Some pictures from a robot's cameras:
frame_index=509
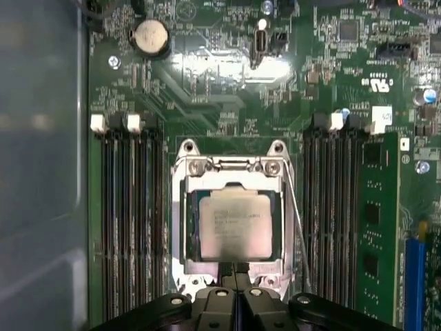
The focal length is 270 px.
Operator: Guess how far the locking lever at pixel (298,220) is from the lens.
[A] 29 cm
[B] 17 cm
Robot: [B]
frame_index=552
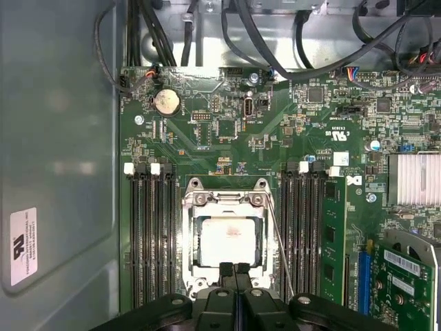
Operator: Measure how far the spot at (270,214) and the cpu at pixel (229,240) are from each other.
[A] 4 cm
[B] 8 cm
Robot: [A]
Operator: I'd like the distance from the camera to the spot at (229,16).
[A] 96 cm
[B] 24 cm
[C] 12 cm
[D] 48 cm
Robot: [B]
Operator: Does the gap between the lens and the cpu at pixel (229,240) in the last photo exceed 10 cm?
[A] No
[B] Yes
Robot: [B]
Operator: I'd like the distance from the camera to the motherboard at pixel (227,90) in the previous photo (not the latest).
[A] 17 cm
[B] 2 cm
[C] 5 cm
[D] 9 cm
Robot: [A]
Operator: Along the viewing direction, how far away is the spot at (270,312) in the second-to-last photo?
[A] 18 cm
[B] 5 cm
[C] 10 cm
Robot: [C]
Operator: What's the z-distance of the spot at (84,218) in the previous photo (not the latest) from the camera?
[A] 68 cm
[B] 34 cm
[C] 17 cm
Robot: [C]
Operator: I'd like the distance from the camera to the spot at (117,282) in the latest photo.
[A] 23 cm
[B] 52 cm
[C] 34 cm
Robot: [A]
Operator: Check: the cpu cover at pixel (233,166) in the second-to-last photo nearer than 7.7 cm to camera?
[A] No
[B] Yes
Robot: [A]
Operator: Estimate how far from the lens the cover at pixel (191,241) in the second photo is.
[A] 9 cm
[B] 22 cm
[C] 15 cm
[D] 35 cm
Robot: [B]
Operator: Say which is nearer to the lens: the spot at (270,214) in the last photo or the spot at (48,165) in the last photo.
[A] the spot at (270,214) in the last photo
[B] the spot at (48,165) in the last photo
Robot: [B]
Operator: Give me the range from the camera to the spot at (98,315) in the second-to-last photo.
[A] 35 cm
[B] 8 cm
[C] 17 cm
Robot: [C]
